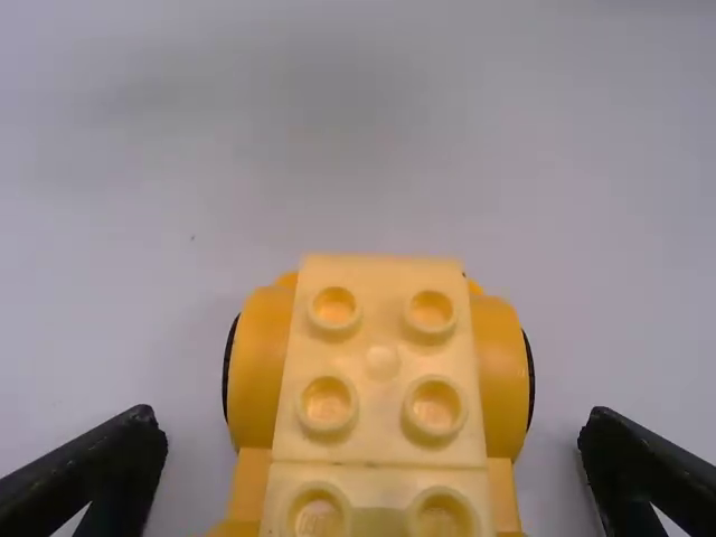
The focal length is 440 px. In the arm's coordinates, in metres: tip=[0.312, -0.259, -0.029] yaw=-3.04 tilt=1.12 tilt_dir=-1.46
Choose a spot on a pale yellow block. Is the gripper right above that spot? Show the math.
Pale yellow block: pixel (382, 327)
Going straight down, the gripper lands at: (369, 431)
Error right in the image ≈ 0.003 m
Error up in the image ≈ 0.008 m
Image right, in the arm's axes = (cos(yaw), sin(yaw)) = (cos(-3.04), sin(-3.04)) = (-0.995, -0.101)
Image up, in the arm's axes = (-sin(yaw), cos(yaw)) = (0.101, -0.995)
Move = error right * image right + error up * image up = 0.003 * (-0.995, -0.101) + 0.008 * (0.101, -0.995) = (-0.002, -0.008) m
New position = tip + move = (0.312, -0.259) + (-0.002, -0.008) = (0.310, -0.267) m
Length of the move = sqrt((-0.002)^2 + (-0.008)^2) = 0.008 m
Lined up (within 0.02 m)? 0.008 < 0.02, so yes
